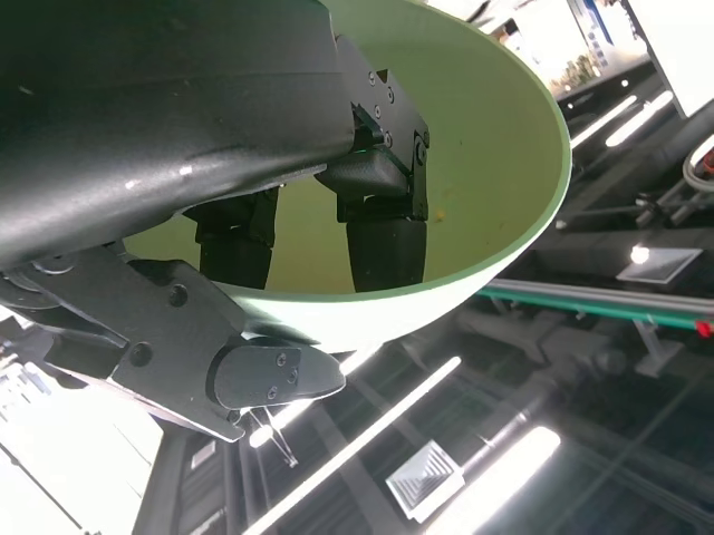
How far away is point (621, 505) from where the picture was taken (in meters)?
2.729

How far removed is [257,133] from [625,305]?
4055 millimetres

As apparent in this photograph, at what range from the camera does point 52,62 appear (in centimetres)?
6.1

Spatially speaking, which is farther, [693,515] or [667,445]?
[667,445]

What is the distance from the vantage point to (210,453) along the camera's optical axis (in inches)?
192.99

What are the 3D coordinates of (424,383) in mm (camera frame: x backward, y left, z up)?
(-4616, -629, -1224)

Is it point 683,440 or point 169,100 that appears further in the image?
point 683,440

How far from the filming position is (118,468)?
158.17 inches

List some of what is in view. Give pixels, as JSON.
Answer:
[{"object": "bowl", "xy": [491, 156]}]

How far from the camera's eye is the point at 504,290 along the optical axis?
475.8 cm

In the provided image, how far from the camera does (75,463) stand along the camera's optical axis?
11.863ft

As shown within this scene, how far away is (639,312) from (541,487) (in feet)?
5.082

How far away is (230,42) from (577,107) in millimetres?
7539

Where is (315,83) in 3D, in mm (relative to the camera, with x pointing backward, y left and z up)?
(-89, 10, 38)

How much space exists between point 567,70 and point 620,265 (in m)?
3.645

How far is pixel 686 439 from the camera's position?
2808 millimetres

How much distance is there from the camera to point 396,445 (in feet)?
13.762
